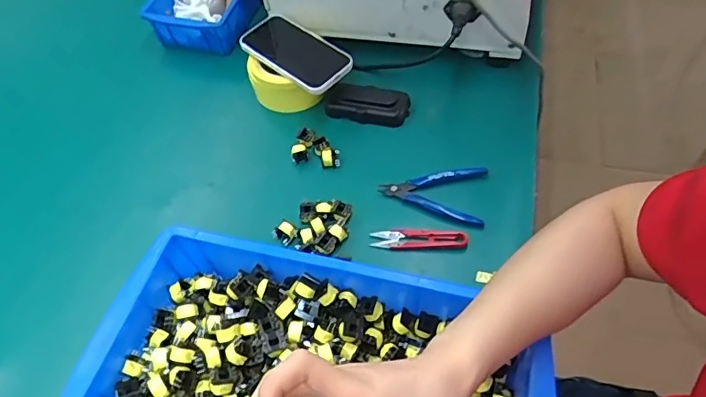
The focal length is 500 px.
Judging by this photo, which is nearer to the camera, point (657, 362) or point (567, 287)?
point (567, 287)

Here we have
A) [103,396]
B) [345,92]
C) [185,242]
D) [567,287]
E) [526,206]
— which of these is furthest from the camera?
[345,92]

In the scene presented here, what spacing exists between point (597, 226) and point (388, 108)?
300 millimetres

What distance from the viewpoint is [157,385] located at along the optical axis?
41.3cm

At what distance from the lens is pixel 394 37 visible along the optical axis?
0.66 meters

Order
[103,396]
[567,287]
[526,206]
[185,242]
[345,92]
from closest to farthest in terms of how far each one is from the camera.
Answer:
[567,287] → [103,396] → [185,242] → [526,206] → [345,92]

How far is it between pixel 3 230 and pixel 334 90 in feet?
1.57

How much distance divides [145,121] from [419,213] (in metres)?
0.39

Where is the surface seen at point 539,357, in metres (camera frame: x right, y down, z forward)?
(0.145, 0.124, 0.392)

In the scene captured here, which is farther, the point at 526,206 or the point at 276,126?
the point at 276,126

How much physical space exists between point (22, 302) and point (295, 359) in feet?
1.85

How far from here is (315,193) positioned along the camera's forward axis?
1.972ft

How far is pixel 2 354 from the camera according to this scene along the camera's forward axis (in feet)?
2.13

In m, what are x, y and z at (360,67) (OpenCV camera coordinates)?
(0.010, -0.175, 0.672)

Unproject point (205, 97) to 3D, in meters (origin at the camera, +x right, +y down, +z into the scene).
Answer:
(-0.204, -0.139, 0.697)

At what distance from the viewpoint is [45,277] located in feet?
2.23

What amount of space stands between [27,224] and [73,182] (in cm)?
8.2

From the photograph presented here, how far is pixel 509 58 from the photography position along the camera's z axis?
65.1cm

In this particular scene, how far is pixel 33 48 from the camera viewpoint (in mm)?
745

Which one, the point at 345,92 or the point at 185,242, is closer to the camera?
the point at 185,242

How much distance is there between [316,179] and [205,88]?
9.07 inches

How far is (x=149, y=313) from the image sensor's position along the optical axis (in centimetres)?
46.0

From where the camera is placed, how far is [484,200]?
0.57m
